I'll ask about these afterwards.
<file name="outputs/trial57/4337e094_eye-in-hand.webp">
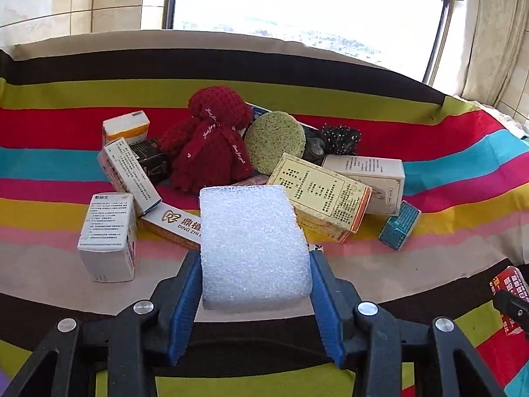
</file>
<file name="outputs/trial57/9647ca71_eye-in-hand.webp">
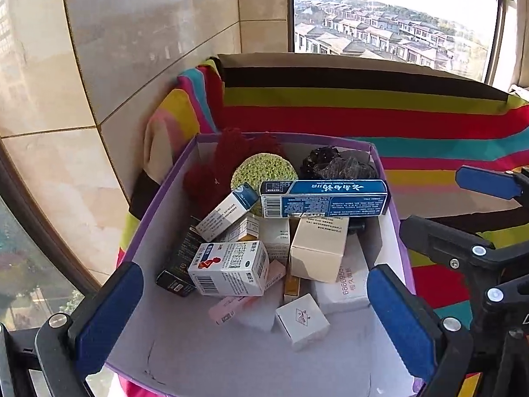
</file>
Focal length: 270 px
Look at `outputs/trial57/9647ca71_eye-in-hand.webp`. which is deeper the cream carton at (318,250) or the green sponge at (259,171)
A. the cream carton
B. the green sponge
B.
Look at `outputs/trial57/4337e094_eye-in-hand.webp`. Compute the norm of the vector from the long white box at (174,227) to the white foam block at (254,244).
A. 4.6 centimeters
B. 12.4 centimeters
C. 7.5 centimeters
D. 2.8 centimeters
B.
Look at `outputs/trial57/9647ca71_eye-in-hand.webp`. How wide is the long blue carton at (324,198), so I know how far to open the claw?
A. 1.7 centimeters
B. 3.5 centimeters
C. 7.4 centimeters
B.
